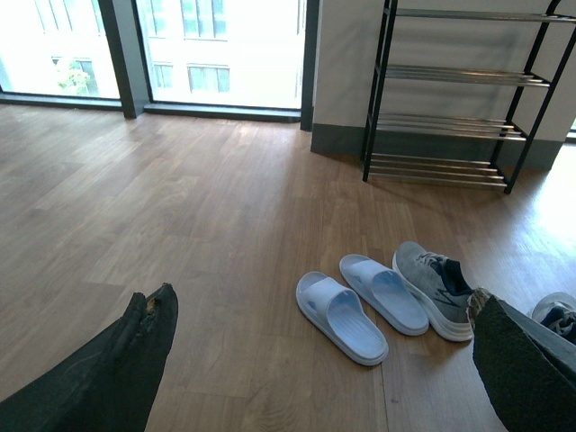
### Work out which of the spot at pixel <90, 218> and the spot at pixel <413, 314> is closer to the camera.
The spot at pixel <413, 314>.

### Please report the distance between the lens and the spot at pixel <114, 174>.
1251 millimetres.

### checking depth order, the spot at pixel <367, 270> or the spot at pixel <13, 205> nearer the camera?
The spot at pixel <367, 270>.

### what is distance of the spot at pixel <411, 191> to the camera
1155 millimetres.

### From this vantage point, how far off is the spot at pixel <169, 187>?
1164 millimetres.

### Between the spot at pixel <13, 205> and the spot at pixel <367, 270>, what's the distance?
1055 millimetres.

